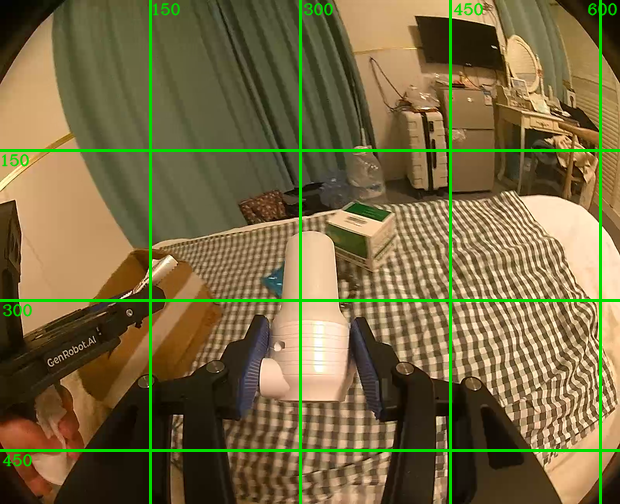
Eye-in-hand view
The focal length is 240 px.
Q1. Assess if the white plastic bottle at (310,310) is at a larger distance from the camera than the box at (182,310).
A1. No.

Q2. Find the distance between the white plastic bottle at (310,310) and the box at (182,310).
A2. 29.2 centimetres.

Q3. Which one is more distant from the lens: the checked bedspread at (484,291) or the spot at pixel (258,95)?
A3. The spot at pixel (258,95).

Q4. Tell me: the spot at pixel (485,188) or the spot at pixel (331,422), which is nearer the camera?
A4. The spot at pixel (331,422).

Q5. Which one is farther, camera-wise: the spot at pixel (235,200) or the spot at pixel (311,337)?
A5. The spot at pixel (235,200).

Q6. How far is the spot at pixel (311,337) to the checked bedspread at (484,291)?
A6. 32.2 centimetres.

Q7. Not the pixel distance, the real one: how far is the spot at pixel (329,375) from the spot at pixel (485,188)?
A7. 194.8 centimetres.

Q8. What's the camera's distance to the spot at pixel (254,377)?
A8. 8.3 centimetres.

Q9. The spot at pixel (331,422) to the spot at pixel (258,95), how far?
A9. 213.1 centimetres.

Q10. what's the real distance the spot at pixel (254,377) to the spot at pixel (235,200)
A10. 156.0 centimetres.

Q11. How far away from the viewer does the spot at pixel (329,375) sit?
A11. 9.2 centimetres.

